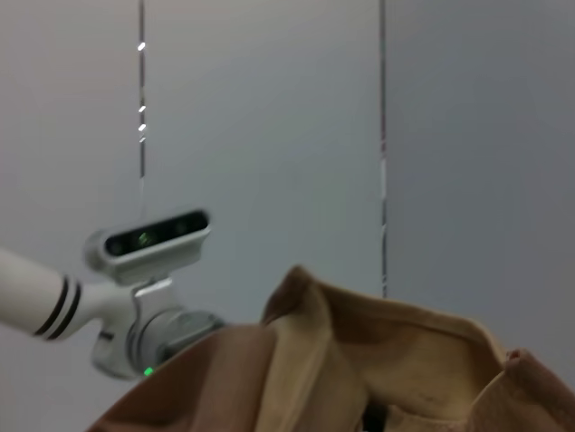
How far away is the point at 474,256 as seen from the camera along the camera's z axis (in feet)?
2.48

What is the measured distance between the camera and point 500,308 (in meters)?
0.72

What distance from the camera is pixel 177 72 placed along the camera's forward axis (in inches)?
32.27

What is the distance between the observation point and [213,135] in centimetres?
83.9

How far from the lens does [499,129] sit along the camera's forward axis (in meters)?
0.71

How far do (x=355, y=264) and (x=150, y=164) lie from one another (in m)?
0.37

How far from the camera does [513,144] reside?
2.263 ft

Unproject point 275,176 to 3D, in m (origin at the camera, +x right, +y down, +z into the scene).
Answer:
(-0.019, -0.063, 0.870)

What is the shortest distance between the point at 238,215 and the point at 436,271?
31.3 cm

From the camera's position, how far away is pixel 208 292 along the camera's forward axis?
0.85 metres

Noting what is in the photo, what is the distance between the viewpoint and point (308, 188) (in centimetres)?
88.7

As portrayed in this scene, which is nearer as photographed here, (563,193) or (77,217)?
(563,193)

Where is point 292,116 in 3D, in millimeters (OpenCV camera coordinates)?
(9, -159, 874)

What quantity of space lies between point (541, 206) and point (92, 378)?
65.0 cm

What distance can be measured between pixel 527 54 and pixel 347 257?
1.337 ft

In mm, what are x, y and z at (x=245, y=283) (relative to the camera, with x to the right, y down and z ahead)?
(-66, 106, 864)

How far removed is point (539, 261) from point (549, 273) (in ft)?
0.06

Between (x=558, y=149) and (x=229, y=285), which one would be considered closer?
(x=558, y=149)

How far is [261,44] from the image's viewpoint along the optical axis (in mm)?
855

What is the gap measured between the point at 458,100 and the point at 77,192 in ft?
1.82

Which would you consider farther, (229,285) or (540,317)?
(229,285)
